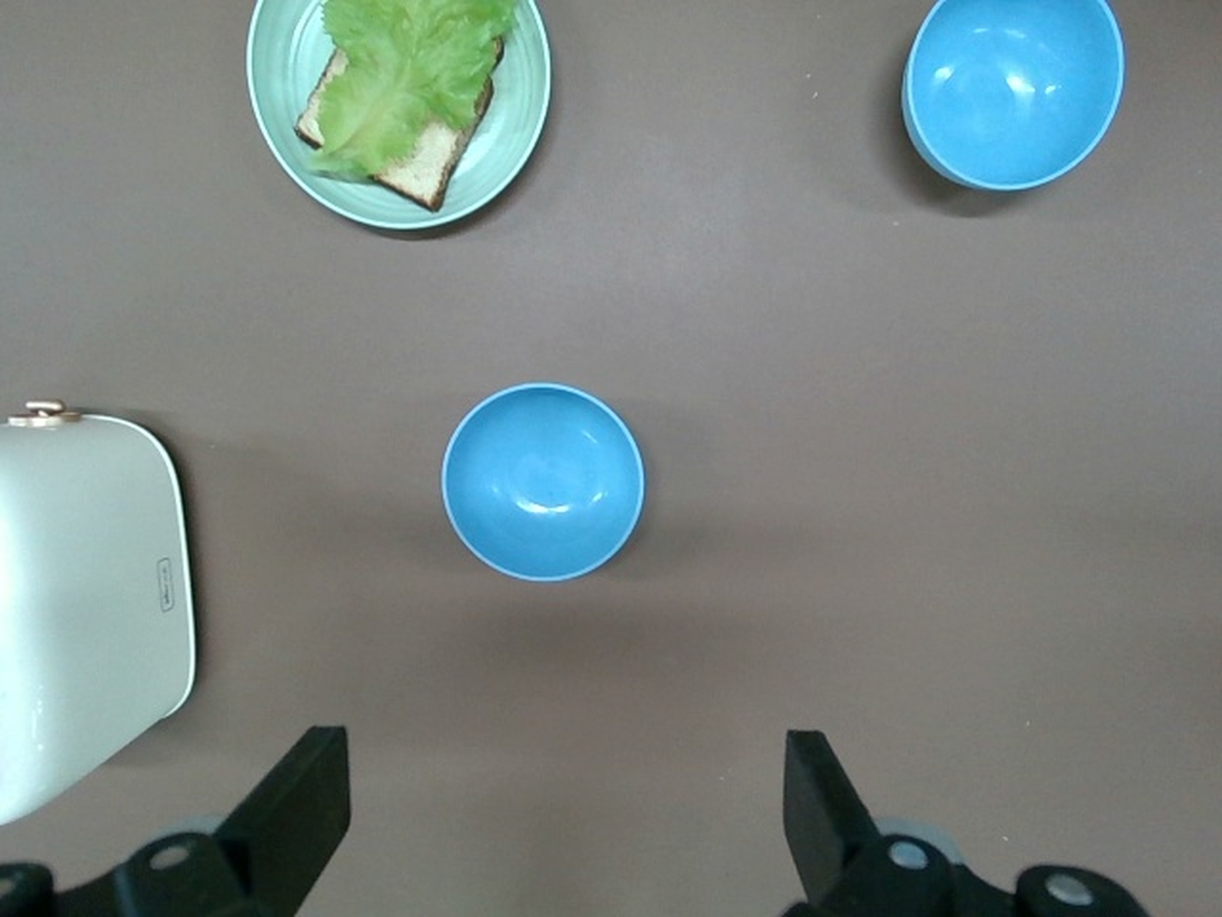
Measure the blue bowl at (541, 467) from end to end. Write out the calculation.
Actual span ≈ 13.6 cm
Opposite edges: (443, 481), (644, 481)
Apparent span = 644 − 443 = 201 px
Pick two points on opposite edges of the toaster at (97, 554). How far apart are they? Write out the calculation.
Actual span ≈ 23.0 cm
Opposite edges: (97, 415), (97, 767)
Apparent span = 767 − 415 = 352 px
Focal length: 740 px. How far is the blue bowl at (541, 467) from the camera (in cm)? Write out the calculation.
Depth = focal length × actual span / apparent span = 740 × 13.6 / 201 = 50.1 cm
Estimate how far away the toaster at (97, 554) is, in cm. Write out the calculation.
Depth = focal length × actual span / apparent span = 740 × 23.0 / 352 = 48.4 cm
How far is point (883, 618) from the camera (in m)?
0.562
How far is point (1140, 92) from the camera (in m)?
0.500
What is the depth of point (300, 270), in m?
0.521
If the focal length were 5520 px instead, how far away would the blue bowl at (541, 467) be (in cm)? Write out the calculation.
Depth = focal length × actual span / apparent span = 5520 × 13.6 / 201 = 373.5 cm
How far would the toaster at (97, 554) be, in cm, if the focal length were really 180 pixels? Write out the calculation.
Depth = focal length × actual span / apparent span = 180 × 23.0 / 352 = 11.8 cm
